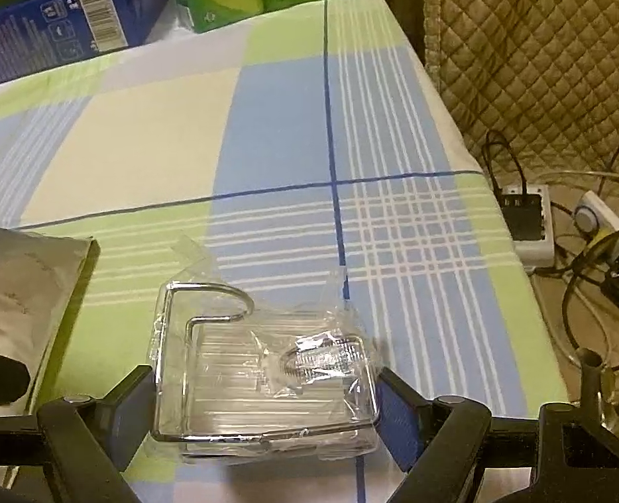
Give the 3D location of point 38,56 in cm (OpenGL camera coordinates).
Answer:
(-30.9, 22.9, -48.1)

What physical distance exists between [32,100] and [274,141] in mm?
300

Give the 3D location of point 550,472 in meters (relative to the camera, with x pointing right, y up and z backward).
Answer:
(0.038, -0.033, -0.064)

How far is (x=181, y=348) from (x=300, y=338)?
3.5 centimetres

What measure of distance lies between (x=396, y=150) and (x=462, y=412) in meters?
0.249

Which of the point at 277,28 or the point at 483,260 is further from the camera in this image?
the point at 277,28

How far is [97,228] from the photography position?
0.300 m

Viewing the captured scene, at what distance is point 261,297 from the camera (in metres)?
0.249

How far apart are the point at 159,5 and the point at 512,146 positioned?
1.835ft

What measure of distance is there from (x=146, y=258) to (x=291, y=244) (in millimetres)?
85

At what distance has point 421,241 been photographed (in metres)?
0.263

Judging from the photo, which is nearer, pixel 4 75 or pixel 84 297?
pixel 84 297

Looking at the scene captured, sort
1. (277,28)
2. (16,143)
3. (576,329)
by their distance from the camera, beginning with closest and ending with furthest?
(16,143) → (277,28) → (576,329)

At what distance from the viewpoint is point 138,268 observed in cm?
27.3

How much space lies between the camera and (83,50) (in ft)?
1.589

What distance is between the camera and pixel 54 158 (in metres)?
0.365

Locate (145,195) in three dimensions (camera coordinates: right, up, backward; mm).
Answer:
(-109, 38, -317)

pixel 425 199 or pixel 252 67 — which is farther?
pixel 252 67

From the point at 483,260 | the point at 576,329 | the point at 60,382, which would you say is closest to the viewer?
the point at 60,382

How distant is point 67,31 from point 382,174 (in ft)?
1.316

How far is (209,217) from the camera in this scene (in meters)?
0.295

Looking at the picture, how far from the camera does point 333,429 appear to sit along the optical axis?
4.92 inches

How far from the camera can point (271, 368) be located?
0.139m
